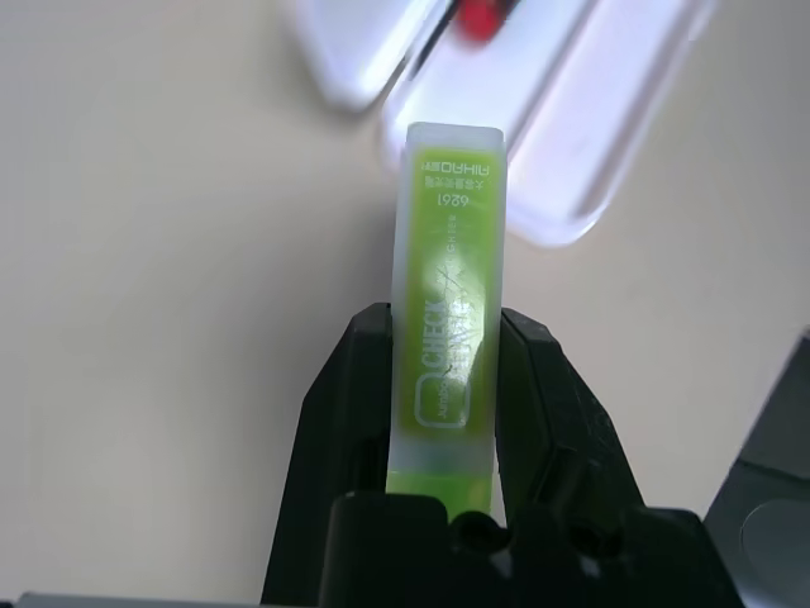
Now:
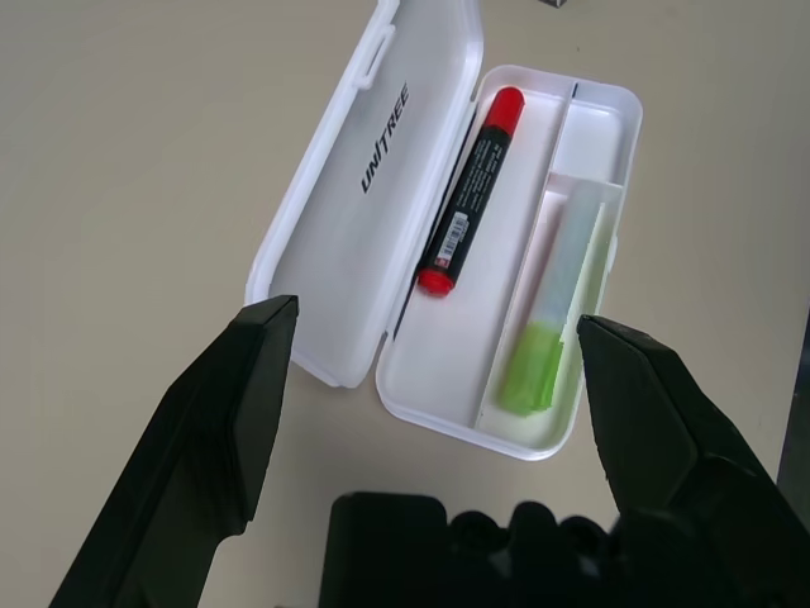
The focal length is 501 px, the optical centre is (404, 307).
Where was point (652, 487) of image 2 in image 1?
on the gripper
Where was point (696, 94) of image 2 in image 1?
out of view
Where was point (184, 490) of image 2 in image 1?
on the gripper
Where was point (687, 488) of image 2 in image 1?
on the gripper
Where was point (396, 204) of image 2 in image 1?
out of view
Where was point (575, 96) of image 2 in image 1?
out of view
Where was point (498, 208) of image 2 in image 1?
out of view
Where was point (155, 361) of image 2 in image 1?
[102, 55]
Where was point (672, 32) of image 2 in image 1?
out of view
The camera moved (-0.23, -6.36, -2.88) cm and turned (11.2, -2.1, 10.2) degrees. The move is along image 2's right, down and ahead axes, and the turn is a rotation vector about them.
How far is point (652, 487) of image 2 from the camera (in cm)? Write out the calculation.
Same point in image 1: it moves with the camera, so can't triangulate
Depth by eye ≈ 8.6 cm
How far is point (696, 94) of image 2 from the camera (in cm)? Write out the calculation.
Same point in image 1: out of view, so can't triangulate
Depth by eye ≈ 26.8 cm
